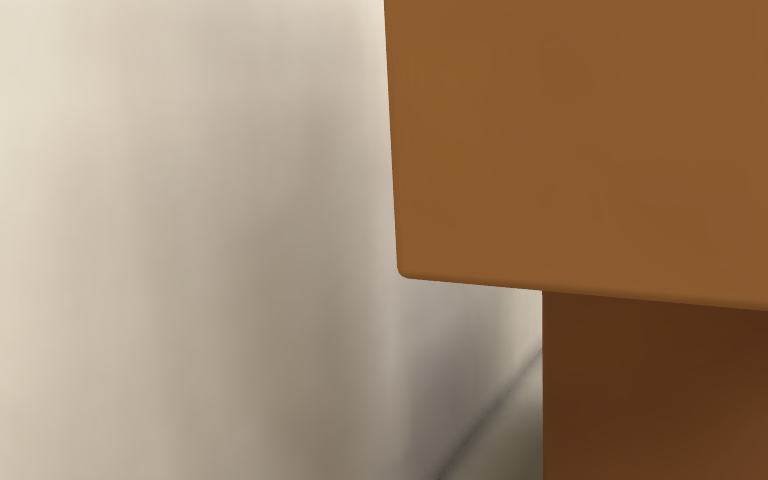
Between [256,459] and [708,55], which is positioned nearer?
[708,55]

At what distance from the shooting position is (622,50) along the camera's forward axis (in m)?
0.367

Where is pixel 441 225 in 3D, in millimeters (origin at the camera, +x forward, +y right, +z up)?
(434, 34, 9)

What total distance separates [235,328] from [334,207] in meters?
0.204

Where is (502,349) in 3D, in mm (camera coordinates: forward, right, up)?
(1405, 228, -211)

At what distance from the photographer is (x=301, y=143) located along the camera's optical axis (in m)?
0.757

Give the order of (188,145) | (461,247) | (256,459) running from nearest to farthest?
(461,247)
(188,145)
(256,459)

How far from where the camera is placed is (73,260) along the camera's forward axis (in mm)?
514

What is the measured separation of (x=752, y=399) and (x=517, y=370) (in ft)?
2.416

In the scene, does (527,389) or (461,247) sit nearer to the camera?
(461,247)

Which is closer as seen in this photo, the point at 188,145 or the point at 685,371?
the point at 188,145

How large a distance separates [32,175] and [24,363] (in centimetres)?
12.4

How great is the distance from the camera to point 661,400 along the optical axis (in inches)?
32.60

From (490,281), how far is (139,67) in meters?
0.321

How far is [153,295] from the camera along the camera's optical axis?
58.4 centimetres

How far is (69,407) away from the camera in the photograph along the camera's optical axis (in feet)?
1.699

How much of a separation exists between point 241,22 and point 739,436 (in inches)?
26.56

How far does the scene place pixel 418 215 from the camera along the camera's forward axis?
440mm

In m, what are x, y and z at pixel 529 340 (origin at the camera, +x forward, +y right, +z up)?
(1.570, 0.313, -0.216)

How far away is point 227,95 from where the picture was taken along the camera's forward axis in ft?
2.131

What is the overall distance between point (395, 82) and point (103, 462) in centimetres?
35.9

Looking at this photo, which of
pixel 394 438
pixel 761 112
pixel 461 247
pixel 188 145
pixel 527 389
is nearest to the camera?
pixel 761 112

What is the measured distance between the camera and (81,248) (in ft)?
1.704
